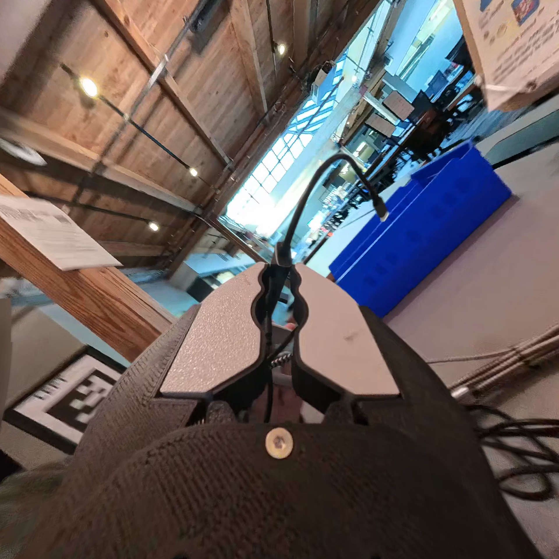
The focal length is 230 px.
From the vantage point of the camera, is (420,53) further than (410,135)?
Yes

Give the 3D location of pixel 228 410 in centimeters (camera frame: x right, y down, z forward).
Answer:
(-1.3, 3.3, 5.9)

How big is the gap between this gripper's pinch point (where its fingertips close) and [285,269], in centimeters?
1.9

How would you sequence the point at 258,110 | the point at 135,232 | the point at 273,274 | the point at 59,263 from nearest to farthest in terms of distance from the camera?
the point at 273,274 < the point at 59,263 < the point at 135,232 < the point at 258,110

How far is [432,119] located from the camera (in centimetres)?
297.5

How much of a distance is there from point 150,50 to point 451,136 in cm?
486.9

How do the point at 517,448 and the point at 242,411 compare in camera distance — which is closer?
the point at 517,448

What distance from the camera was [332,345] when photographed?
77mm

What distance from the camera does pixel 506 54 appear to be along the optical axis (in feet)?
0.908

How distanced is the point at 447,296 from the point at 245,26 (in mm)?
4199

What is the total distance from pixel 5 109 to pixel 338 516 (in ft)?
10.644

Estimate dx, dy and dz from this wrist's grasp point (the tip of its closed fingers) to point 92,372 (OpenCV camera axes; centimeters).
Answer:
(-56.2, 28.8, 56.0)

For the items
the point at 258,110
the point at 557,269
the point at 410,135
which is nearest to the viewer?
the point at 557,269

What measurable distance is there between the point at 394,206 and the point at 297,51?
5795mm

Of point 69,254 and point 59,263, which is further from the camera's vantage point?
point 69,254

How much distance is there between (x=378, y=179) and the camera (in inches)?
138.27

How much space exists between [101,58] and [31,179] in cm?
137.7

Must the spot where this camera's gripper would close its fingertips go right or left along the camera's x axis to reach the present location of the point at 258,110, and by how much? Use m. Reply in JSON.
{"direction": "left", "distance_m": 0.442}

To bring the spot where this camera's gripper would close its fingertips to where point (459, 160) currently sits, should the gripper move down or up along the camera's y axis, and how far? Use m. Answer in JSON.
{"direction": "up", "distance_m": 0.161}

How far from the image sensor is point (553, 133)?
0.362 metres

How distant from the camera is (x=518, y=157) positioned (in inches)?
16.41

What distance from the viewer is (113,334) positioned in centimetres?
88.2

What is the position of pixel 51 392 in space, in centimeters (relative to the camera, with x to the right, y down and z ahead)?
(-60.2, 29.8, 61.9)

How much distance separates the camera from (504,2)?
26.3cm

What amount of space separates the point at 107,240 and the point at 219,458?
496.6cm

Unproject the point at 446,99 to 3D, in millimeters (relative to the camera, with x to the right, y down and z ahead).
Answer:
(2718, -2926, 3811)

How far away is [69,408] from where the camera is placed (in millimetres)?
618
